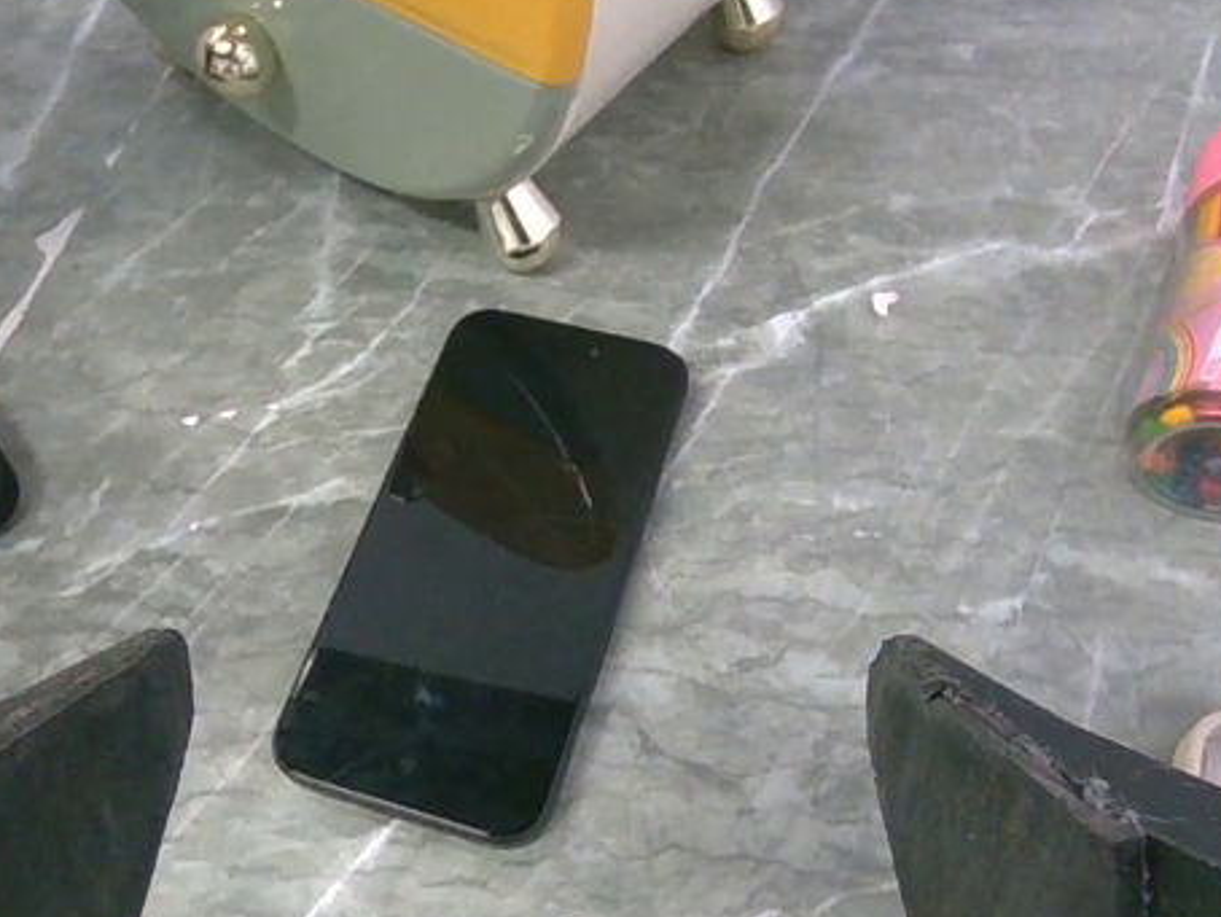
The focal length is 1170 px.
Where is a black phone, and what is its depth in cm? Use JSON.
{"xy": [428, 722], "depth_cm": 28.5}
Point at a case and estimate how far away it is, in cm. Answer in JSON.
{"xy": [420, 14], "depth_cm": 27.5}
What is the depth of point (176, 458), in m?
0.332
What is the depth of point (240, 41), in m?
0.323
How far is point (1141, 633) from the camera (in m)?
0.299
